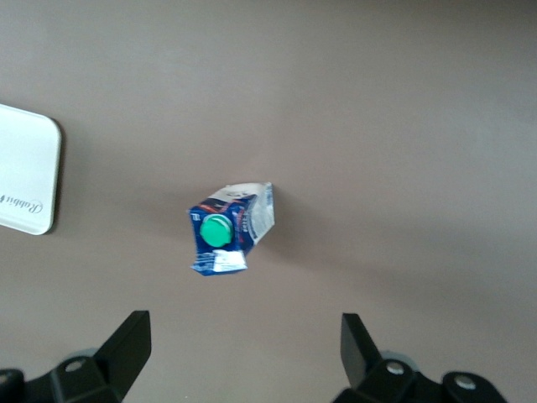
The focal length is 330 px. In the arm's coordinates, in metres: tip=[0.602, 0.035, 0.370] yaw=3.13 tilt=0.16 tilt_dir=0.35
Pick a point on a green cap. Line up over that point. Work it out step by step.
Green cap: at (215, 231)
Where the gripper would land: (296, 200)
Offset right in the picture ≈ -0.073 m
Offset up in the picture ≈ -0.001 m
Picture right, in the arm's axes = (cos(yaw), sin(yaw)) = (cos(3.13), sin(3.13)) = (-1.000, 0.012)
Picture up, in the arm's axes = (-sin(yaw), cos(yaw)) = (-0.012, -1.000)
Move = offset right · picture right + offset up · picture up = -0.073 · (-1.000, 0.012) + (-0.001) · (-0.012, -1.000) = (0.073, 0.000) m
Target = tip + move = (0.602, 0.035) + (0.073, 0.000) = (0.675, 0.035) m
Distance to move = √(0.073² + 0.000²) = 0.073 m
Lined up already (within 0.02 m)? 0.073 ≥ 0.02, so no
